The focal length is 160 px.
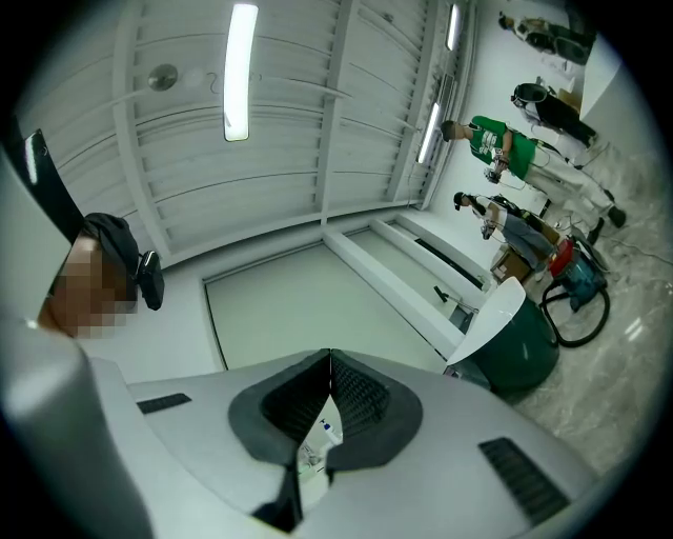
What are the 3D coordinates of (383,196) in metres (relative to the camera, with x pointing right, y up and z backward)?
(0.973, 1.531, -2.922)

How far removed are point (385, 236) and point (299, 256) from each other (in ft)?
4.794

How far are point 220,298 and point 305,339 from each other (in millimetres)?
936

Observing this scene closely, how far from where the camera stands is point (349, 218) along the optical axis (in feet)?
8.191

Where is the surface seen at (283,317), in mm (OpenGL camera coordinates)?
(-451, -391, -1355)

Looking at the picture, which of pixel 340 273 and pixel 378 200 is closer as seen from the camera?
pixel 340 273

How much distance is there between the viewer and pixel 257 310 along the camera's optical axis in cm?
136.0

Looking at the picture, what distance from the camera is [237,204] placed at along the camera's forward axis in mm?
1495

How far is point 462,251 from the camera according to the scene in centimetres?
233.2

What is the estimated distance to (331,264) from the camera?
1.928m

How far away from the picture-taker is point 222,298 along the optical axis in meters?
1.368

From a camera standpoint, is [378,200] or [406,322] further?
[378,200]

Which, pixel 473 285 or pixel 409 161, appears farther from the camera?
pixel 409 161

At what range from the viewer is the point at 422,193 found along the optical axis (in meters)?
3.377

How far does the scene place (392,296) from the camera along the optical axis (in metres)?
1.557

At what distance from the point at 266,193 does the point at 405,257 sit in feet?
6.735

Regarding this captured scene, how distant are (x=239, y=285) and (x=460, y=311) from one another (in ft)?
9.063
